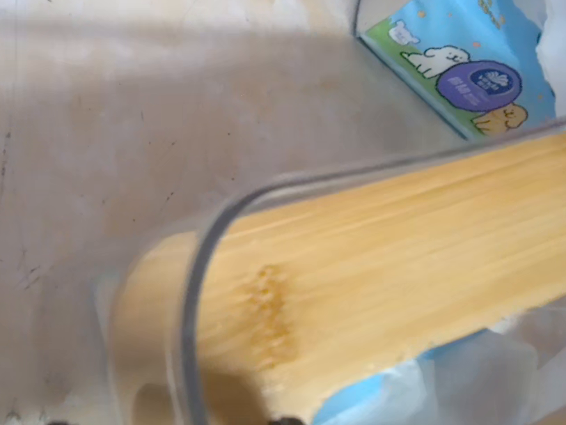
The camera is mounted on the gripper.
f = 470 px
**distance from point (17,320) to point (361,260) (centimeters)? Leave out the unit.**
10.8

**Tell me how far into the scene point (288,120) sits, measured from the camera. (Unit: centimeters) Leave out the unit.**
23.8

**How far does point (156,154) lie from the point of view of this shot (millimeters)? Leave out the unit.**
184

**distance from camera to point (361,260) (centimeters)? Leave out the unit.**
11.4

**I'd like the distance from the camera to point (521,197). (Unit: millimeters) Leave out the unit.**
145

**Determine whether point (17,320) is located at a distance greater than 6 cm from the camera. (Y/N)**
Y

